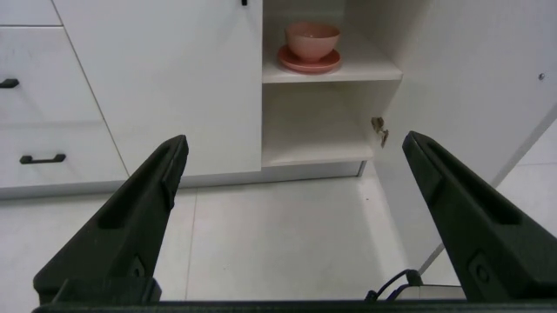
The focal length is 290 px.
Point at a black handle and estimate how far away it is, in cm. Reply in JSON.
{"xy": [26, 160], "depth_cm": 73.0}
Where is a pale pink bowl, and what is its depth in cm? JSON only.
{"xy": [306, 47], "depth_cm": 71.6}
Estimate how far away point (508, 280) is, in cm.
7.1
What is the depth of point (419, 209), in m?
0.75
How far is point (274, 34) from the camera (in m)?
0.90
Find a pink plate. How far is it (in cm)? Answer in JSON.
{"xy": [316, 68], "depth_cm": 71.7}
